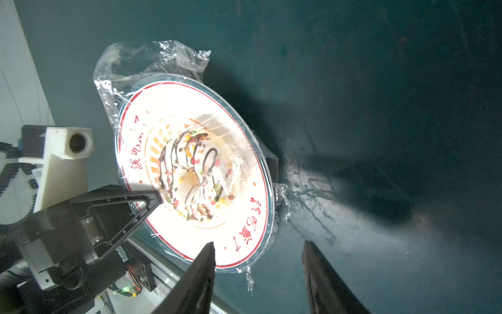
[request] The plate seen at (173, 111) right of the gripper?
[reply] no
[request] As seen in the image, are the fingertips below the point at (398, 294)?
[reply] no
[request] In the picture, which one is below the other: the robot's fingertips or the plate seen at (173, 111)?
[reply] the robot's fingertips
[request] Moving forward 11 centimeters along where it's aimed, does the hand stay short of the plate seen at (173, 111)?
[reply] no
